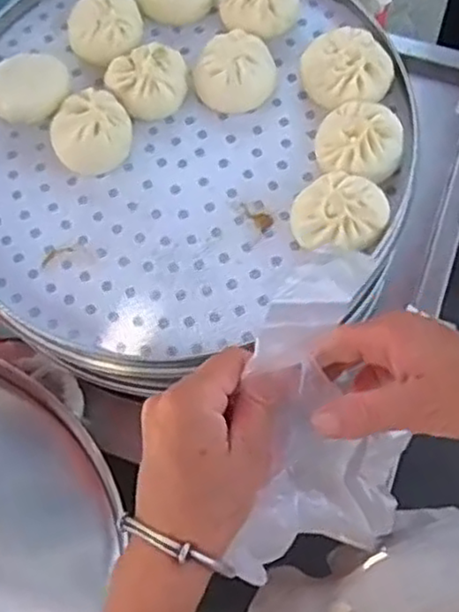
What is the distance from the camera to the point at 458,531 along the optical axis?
769mm

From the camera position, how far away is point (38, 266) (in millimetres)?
651

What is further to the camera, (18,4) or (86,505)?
(18,4)

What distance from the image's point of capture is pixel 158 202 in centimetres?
66.8

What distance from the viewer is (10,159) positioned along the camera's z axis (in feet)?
2.28

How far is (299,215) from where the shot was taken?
24.84 inches

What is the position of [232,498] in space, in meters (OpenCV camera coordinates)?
(0.002, 0.097, 0.347)

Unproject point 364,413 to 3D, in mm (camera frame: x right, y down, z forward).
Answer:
(73, 58, 367)

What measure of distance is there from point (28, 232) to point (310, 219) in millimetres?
271

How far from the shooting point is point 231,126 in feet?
2.27

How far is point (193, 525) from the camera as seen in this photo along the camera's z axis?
34.2 centimetres

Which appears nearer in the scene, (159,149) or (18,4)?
(159,149)

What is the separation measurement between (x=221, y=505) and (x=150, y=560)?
0.141 feet

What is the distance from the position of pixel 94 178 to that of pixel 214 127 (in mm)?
132

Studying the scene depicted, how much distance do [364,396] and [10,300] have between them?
1.281ft

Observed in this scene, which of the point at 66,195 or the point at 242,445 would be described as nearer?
the point at 242,445

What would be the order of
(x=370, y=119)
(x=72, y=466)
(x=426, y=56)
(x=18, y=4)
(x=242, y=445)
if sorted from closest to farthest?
(x=242, y=445), (x=370, y=119), (x=72, y=466), (x=18, y=4), (x=426, y=56)

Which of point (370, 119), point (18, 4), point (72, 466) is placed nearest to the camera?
point (370, 119)

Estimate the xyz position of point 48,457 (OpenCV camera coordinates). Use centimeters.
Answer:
(-17.9, 15.0, 68.8)

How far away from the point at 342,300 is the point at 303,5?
1.618 ft

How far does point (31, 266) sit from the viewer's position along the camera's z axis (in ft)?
2.14

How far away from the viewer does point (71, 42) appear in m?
0.71

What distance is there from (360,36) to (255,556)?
1.648 feet
